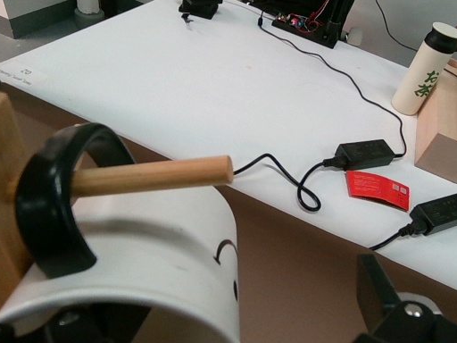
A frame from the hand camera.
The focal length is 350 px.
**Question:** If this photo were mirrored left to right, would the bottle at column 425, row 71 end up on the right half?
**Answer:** no

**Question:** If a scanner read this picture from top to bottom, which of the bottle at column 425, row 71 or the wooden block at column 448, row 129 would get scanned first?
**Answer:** the bottle

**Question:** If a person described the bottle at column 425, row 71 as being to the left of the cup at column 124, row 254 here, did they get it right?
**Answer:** no

